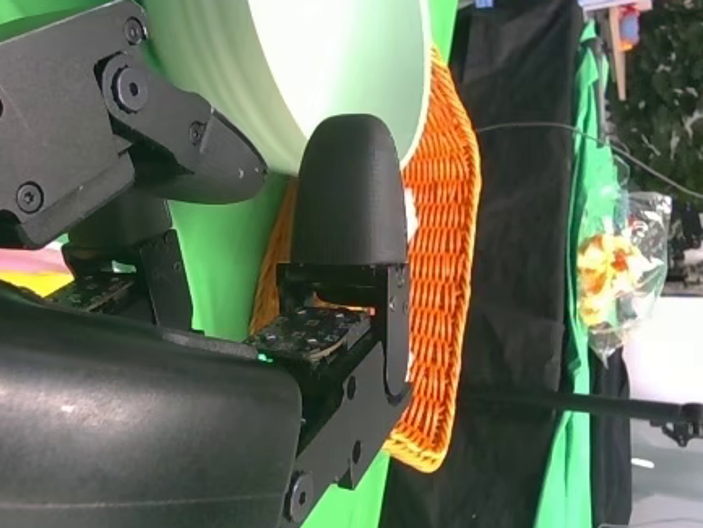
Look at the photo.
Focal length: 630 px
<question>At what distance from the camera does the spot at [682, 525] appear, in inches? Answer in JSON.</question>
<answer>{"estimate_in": 64.5}</answer>
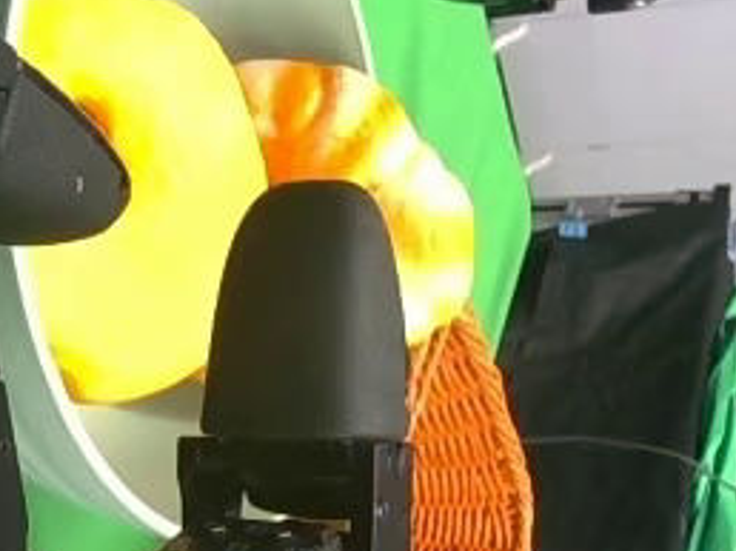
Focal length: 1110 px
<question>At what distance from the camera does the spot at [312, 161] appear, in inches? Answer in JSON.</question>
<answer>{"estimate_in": 13.3}</answer>
